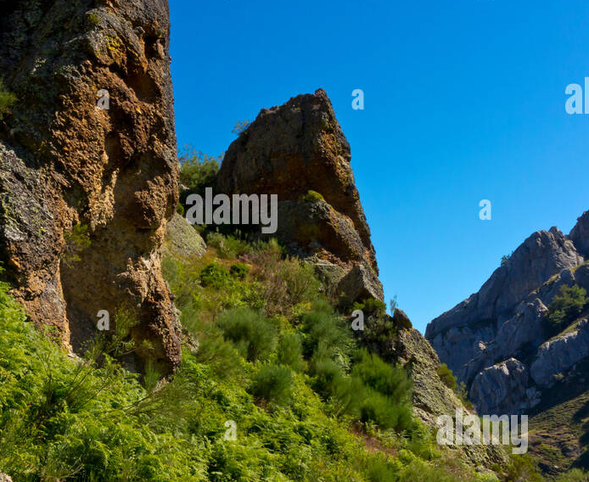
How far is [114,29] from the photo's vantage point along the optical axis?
7.50 metres

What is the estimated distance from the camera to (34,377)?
4.31 meters

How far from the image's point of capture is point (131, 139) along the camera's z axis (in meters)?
7.77

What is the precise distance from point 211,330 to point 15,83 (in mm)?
5264

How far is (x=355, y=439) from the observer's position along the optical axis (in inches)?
361

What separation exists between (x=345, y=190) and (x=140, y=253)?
1146cm

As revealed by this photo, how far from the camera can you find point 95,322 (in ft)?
23.1

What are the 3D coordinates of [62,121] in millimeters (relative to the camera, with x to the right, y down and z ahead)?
(-3020, -1544, 6582)

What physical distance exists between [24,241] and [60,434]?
254 centimetres

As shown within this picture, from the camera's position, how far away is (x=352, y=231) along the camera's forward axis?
704 inches

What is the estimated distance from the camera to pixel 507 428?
13.7m

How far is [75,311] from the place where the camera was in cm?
688

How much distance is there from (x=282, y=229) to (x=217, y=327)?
730 centimetres

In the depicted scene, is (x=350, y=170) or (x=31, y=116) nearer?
(x=31, y=116)

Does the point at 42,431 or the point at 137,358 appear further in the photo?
the point at 137,358

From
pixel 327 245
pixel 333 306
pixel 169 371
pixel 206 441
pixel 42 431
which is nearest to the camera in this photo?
pixel 42 431

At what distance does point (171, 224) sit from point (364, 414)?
700 centimetres

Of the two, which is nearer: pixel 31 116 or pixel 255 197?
pixel 31 116

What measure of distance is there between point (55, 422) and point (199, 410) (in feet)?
8.47

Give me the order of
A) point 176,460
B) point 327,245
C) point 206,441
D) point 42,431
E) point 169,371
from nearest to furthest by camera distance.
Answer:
point 42,431 < point 176,460 < point 206,441 < point 169,371 < point 327,245

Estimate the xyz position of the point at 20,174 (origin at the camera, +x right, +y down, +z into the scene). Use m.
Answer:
(-3.30, -0.80, 6.03)

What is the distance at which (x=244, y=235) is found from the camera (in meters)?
17.1

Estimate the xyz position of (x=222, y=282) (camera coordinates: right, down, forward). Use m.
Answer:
(-1.77, 0.99, 12.60)
